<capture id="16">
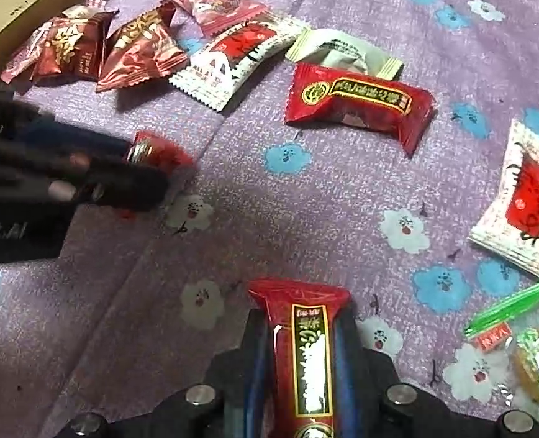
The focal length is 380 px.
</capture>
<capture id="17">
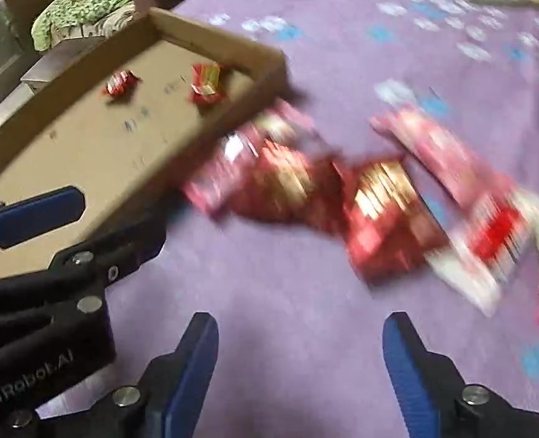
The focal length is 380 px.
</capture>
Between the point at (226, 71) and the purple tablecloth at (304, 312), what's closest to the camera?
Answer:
purple tablecloth at (304, 312)
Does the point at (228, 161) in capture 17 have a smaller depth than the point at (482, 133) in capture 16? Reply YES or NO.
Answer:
NO
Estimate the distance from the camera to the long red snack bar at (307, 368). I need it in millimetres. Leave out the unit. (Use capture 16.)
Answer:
105
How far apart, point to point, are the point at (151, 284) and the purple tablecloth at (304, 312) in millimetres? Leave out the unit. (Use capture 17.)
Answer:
97
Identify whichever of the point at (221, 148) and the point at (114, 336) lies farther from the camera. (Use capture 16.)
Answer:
point at (221, 148)
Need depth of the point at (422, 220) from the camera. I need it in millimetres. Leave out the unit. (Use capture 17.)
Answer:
187
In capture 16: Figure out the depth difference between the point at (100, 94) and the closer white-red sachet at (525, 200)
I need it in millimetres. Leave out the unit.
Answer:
70
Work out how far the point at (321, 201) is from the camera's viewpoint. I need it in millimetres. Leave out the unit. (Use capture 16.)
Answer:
153
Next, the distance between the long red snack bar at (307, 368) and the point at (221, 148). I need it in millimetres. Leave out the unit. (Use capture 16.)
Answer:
105
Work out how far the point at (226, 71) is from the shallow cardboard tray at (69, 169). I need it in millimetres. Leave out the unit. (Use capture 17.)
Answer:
160
